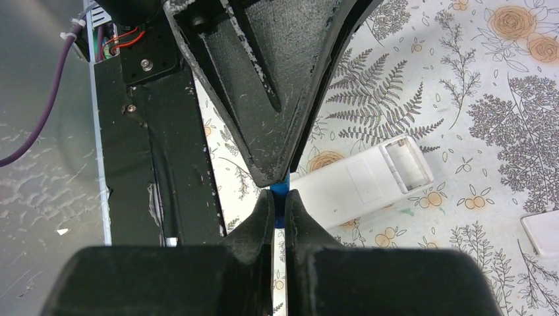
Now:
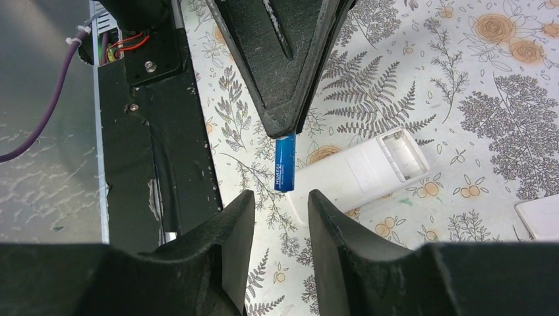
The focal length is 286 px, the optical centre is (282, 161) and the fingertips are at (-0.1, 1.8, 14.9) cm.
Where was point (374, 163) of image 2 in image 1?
[375, 172]
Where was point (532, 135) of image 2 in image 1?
[545, 143]
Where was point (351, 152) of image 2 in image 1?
[352, 160]
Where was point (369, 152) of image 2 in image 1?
[371, 161]
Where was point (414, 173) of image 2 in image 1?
[417, 183]
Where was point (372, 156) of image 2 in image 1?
[374, 165]
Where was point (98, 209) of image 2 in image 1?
[100, 212]
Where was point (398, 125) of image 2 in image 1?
[403, 131]
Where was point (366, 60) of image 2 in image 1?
[371, 59]
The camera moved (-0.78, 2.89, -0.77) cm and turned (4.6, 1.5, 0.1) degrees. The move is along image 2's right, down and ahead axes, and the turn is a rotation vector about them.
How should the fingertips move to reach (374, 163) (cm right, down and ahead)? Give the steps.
In image 1: (375, 172)
Lens distortion: small
Without the rotation = (375, 172) rotated by (-4.6, -1.5, -0.1) degrees = (367, 195)
Disparity in y = 195 - 163 = 32 px
Pixels from centre = 195 - 161 = 34 px
Depth = (focal length * move down - pixels from centre * move ahead) / disparity = (286 * 2.89 - 34 * (-0.77)) / 32 = (826.54 - (-26.18)) / 32 = 852.72 / 32 = 26.6 cm
Right of the camera = (x - centre x) * depth / focal length = (374 - 282) * 26.6 / 286 = 8.6 cm
Down from the camera = (y - centre y) * depth / focal length = (163 - 161) * 26.6 / 286 = 0.2 cm
Offset = (right, down, depth) - fingertips = (8.6, 0.2, 26.6) - (-0.1, 1.8, 14.9) = (8.7, -1.6, 11.7) cm
If I closed now, would that point be between the fingertips? no
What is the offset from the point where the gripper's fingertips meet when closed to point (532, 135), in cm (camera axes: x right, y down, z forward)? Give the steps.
In image 1: (545, 143)
Lens distortion: small
Without the rotation = (545, 143) rotated by (-4.6, -1.5, -0.1) degrees = (531, 166)
Disparity in y = 166 - 135 = 31 px
Pixels from centre = 166 - 161 = 5 px
Depth = (focal length * move down - pixels from centre * move ahead) / disparity = (286 * 2.89 - 5 * (-0.77)) / 31 = (826.54 - (-3.85)) / 31 = 830.39 / 31 = 26.8 cm
Right of the camera ≈ 23.9 cm
Down from the camera ≈ -2.5 cm
Offset = (right, down, depth) - fingertips = (23.9, -2.5, 26.8) - (-0.1, 1.8, 14.9) = (24.0, -4.3, 11.9) cm
If I closed now, would that point be between the fingertips? no
